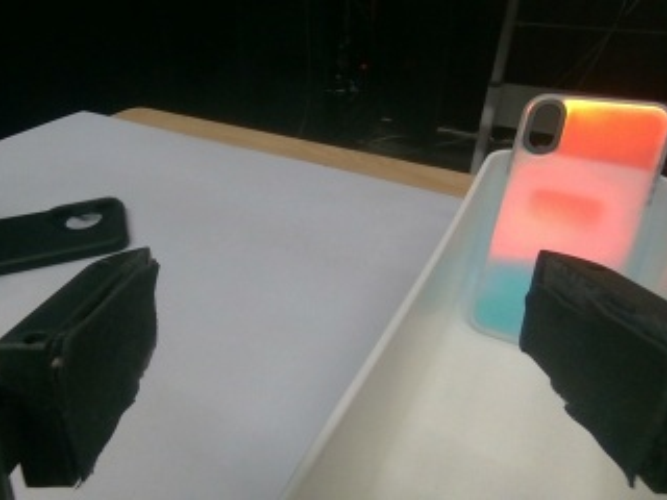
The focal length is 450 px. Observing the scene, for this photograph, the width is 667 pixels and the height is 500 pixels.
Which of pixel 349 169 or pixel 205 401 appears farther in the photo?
pixel 349 169

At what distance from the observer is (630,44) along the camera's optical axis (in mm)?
1551

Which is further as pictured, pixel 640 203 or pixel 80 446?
pixel 640 203

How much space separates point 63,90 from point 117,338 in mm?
1456

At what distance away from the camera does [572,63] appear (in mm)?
1636

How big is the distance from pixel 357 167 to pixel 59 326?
0.49m

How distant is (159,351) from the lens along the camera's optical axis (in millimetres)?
269

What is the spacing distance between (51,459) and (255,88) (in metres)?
1.65

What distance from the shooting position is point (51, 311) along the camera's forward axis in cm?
6.4

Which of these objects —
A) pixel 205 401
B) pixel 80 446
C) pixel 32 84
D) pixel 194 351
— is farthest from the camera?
pixel 32 84

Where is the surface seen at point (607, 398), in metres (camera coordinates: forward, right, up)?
(0.076, 0.044, -0.024)

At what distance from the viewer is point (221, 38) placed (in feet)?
4.88

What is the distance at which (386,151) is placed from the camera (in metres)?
2.00

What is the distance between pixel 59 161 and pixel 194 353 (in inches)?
13.95

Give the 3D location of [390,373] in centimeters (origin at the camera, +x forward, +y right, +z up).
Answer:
(17.6, 2.1, -4.7)

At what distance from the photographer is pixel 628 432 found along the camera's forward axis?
0.239 feet

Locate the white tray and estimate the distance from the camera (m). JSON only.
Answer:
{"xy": [436, 417], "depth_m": 0.241}

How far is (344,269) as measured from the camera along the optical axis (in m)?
0.34
